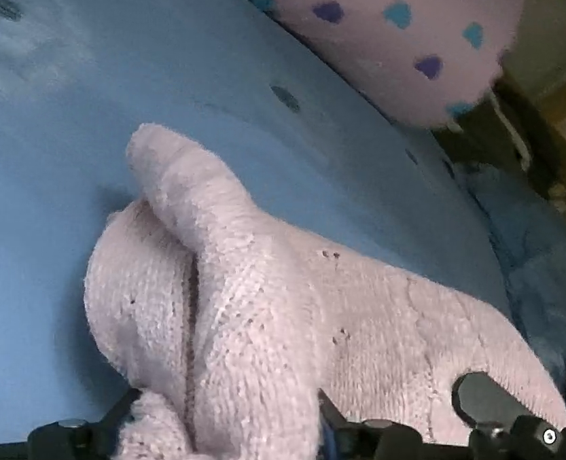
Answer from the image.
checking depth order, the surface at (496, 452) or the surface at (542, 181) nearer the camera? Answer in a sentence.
Of the surface at (496, 452) and the surface at (542, 181), the lower depth value goes to the surface at (496, 452).
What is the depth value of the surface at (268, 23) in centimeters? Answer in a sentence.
As far as I can tell, the surface at (268, 23) is 73.1 cm from the camera.
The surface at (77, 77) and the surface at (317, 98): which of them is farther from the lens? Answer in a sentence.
Checking the surface at (77, 77) against the surface at (317, 98), the farther from the camera turns out to be the surface at (317, 98).
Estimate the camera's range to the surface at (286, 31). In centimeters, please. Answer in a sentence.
The estimated depth of the surface at (286, 31) from the camera is 77.0 cm.
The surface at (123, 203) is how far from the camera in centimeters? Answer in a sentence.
The estimated depth of the surface at (123, 203) from the camera is 27.0 cm.
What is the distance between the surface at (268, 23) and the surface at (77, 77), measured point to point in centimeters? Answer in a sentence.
Between the surface at (268, 23) and the surface at (77, 77), the distance is 48.4 cm.
